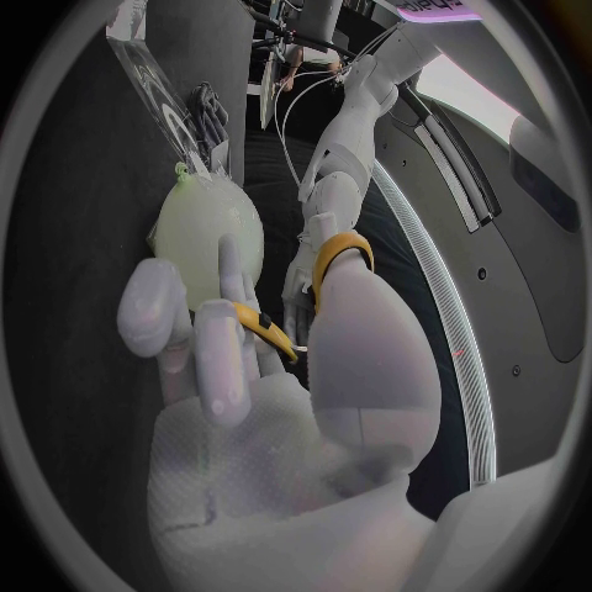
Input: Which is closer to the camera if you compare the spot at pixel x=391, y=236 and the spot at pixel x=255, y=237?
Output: The spot at pixel x=255, y=237.
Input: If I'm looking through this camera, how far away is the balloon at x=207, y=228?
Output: About 156 millimeters.
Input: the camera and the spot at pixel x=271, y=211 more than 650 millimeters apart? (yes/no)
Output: Yes.
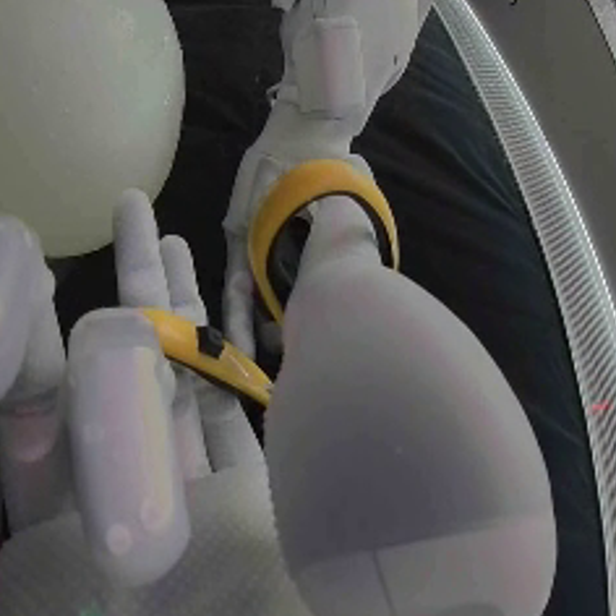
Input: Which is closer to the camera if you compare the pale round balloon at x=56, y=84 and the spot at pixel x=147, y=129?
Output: The pale round balloon at x=56, y=84.
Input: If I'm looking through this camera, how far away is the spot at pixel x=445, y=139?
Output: About 1397 millimeters.
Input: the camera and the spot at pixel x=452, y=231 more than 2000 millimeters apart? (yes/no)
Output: No.
